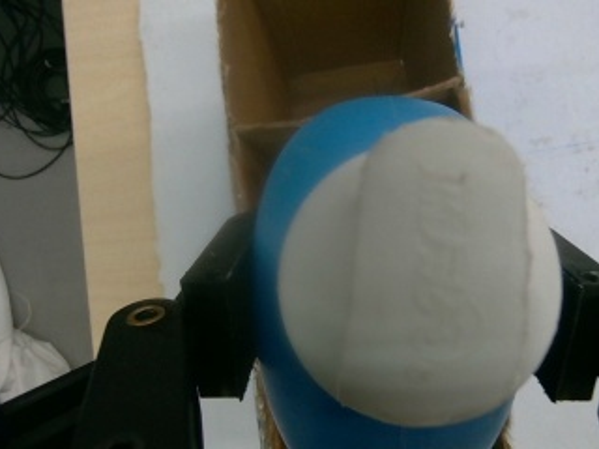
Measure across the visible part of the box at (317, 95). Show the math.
Actual size ≈ 9.8 cm
Edge pixels: (226, 106), (462, 79)
Size in the image = √((462 − 226)² + (106 − 79)²) = 238 px
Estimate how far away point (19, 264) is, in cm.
110.3
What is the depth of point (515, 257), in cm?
6.1
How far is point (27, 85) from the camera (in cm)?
106.0
